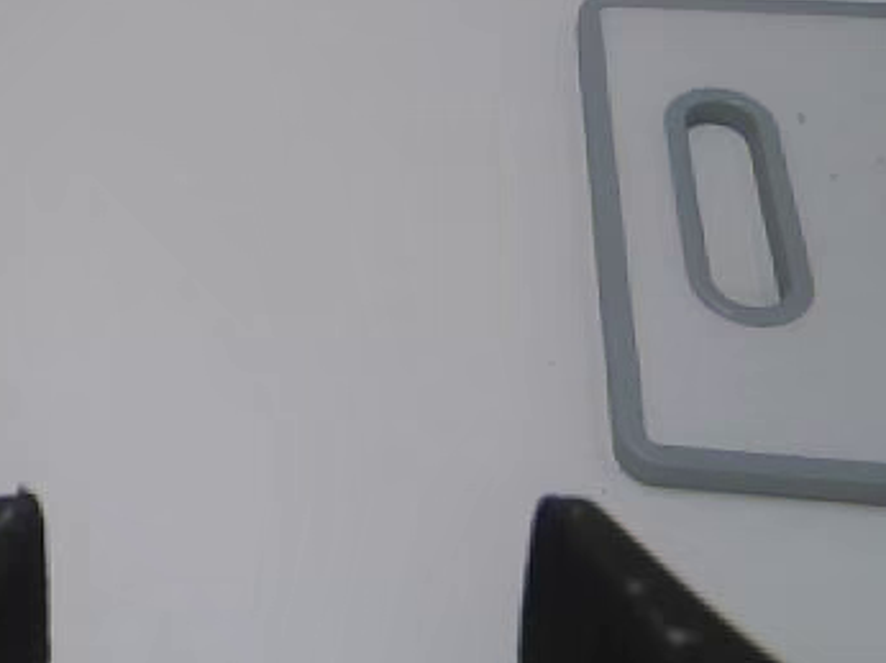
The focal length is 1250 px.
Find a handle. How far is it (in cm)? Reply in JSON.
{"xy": [710, 106], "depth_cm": 48.0}
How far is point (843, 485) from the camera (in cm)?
37.6
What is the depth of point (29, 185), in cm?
47.3
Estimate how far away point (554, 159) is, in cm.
47.1
